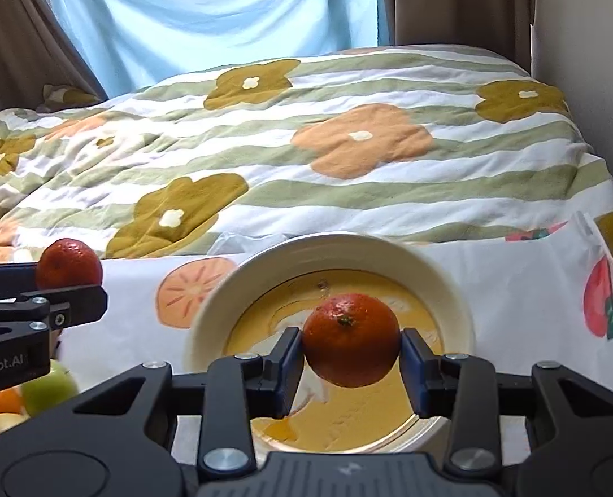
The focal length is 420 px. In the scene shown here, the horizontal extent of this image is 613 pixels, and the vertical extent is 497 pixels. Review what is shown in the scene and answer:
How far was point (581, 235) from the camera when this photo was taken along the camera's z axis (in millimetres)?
301

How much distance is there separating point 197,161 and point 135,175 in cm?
17.0

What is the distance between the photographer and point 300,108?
3.221 ft

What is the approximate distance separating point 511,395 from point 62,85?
1.94 meters

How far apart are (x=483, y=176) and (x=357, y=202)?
0.23 metres

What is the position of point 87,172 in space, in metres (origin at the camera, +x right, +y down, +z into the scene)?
(-0.571, -0.191, 0.978)

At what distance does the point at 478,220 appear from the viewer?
602mm

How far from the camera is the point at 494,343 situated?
0.28 metres

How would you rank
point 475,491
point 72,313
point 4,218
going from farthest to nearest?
point 4,218, point 72,313, point 475,491

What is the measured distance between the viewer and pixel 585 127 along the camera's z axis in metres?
0.93

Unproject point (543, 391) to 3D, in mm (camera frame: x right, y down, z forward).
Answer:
(49, 30, 74)

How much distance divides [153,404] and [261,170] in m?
0.76

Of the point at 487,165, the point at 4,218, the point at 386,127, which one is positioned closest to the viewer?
the point at 487,165

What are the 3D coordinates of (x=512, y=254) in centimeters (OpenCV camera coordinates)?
(17.7, 0.6, 33.5)

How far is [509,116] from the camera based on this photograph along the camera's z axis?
79.2cm

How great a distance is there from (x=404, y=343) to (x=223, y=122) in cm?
97.1

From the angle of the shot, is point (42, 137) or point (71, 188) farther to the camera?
point (42, 137)

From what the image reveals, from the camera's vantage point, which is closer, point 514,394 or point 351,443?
point 514,394

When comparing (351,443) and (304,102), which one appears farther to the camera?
(304,102)

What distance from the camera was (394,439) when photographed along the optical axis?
236 millimetres

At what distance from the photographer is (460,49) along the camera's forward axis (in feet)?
3.70

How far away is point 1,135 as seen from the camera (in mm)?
1175

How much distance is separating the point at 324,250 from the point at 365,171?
451 millimetres
